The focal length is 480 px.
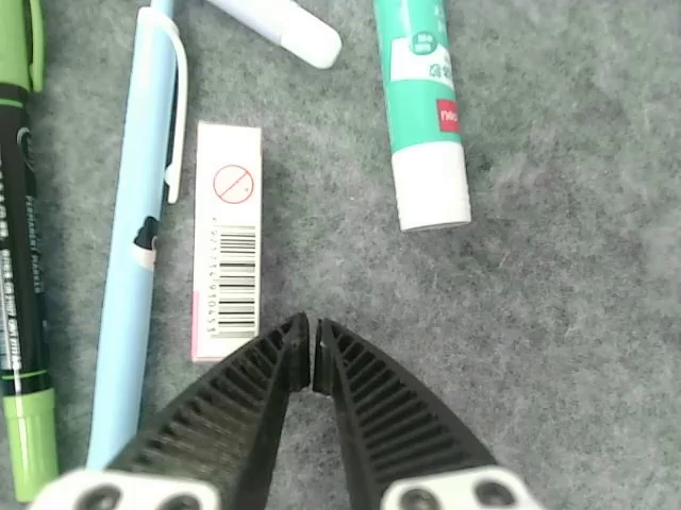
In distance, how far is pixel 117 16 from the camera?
131mm

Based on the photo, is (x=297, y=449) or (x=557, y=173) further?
(x=557, y=173)

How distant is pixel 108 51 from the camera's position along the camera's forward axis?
0.130 meters

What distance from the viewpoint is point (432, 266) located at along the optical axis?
0.142 meters

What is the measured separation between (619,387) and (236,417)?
4.80 inches

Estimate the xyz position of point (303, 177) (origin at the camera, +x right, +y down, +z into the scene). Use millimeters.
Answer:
(-13, -22, 138)

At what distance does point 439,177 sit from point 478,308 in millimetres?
43

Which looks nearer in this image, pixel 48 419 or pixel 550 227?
pixel 48 419

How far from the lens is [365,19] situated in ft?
0.476

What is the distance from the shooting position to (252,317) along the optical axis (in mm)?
118

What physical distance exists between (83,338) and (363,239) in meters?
0.079

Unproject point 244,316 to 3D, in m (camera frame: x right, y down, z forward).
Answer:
(-0.026, 0.015, 0.117)

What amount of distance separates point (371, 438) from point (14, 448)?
0.286 ft

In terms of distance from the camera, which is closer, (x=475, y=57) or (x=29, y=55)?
(x=29, y=55)

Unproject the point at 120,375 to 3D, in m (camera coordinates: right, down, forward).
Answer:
(-0.056, 0.030, 0.118)

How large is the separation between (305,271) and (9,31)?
0.095 metres

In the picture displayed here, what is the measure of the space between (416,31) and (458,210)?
1.94 inches

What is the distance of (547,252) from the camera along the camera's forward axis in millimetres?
150

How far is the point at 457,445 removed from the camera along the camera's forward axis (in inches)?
3.44

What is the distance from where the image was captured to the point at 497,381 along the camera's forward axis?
143 mm

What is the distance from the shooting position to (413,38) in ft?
0.422
